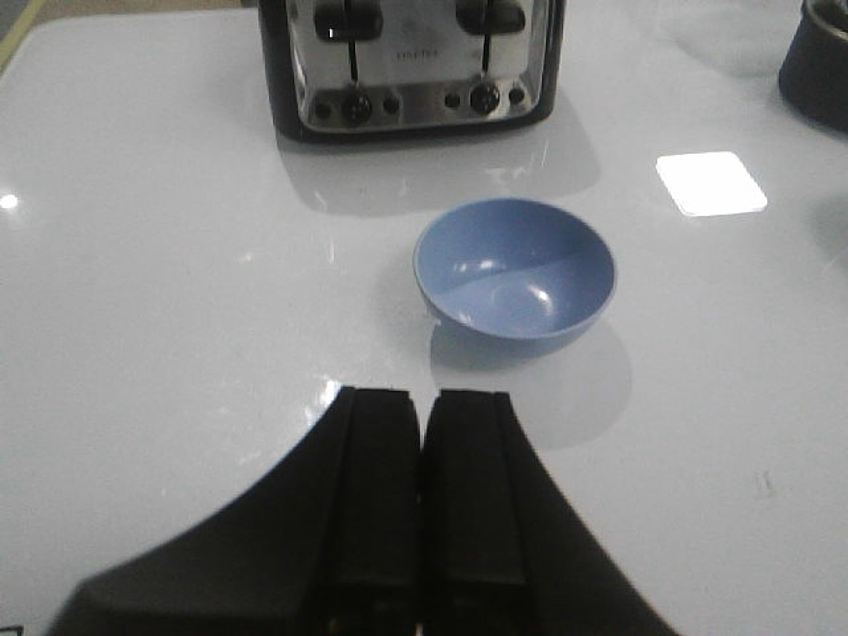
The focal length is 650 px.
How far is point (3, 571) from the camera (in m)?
0.342
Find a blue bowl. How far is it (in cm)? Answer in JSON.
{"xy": [510, 270], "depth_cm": 47.6}
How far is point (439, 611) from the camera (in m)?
0.072
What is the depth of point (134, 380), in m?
0.425
